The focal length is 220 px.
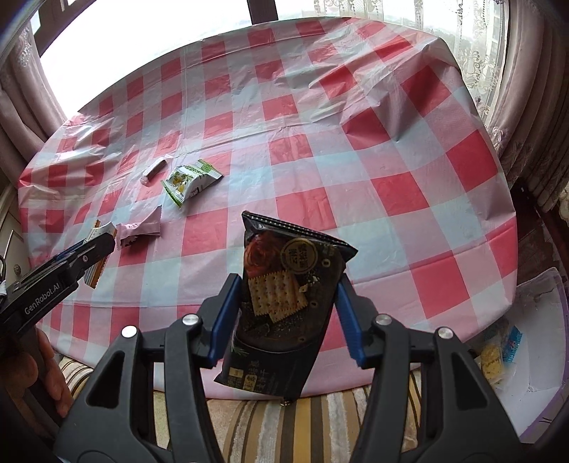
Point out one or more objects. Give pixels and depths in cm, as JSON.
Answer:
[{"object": "black cracker packet", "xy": [284, 303], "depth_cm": 10.2}, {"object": "checked worktop", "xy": [391, 177], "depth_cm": 24.0}]

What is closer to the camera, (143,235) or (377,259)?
(377,259)

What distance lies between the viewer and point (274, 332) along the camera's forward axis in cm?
10.0

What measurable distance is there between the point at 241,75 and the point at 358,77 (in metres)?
0.241

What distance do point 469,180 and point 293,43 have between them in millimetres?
427

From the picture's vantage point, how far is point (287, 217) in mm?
230

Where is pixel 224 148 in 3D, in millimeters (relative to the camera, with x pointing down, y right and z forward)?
(-114, -99, 319)

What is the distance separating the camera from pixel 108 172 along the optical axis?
1.203 feet

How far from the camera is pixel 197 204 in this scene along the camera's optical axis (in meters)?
0.260

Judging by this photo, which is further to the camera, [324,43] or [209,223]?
[324,43]

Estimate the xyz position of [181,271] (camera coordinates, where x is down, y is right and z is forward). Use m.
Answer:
(0.053, -0.114, 0.209)

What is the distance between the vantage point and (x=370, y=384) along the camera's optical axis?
0.129m

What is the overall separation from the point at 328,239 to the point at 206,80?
45.8cm

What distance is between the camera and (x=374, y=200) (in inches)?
8.91

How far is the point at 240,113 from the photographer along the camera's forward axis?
35.3cm

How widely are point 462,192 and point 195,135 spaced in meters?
0.427

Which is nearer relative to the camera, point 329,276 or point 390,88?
point 329,276

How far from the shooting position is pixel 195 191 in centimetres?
26.5
